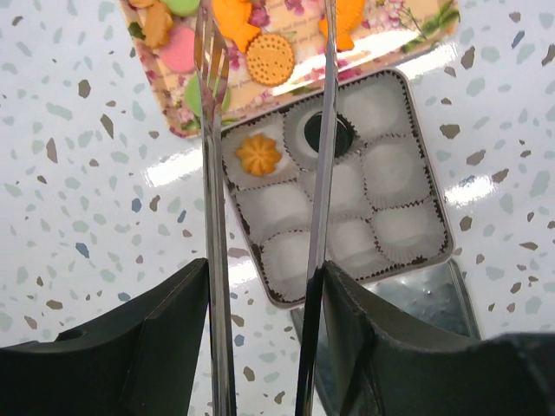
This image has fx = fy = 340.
<question>So, the orange flower cookie seen at (258, 156) or the floral tray seen at (397, 29), which would you say is closer to the gripper's fingertips?</question>
<answer>the orange flower cookie</answer>
<question>Up or down: where is the pink cookie seen at (176, 55) in the image relative to the orange flower cookie seen at (258, 156)?</question>
<answer>up</answer>
<question>What lateral direction in this image must the green cookie seen at (192, 90) travel to become aligned with the gripper?</question>
<answer>right</answer>
